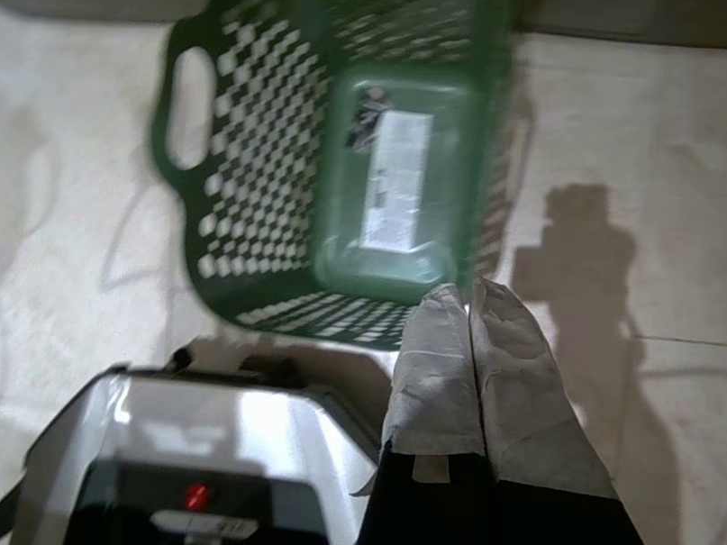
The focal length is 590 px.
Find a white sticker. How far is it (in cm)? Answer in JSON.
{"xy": [405, 126], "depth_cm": 80.4}
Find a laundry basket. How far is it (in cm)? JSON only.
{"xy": [333, 192], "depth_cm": 81.3}
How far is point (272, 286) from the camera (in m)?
0.680
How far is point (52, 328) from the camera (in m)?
0.895
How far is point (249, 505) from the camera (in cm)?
59.9
